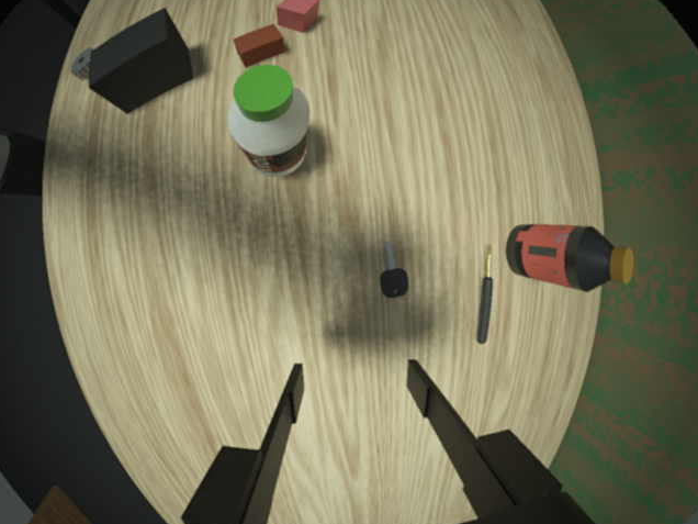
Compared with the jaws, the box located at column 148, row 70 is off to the left.
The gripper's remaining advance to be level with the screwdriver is 9 cm.
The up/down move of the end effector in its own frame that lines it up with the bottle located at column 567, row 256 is 8 cm up.
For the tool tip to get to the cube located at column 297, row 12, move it 5 cm left, 31 cm up and 2 cm forward.
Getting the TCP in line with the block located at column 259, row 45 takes 8 cm left and 26 cm up.
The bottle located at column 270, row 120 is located 16 cm from the end effector's fingertips.
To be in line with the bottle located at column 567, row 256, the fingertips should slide 19 cm right.
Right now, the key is 11 cm from the gripper tips.
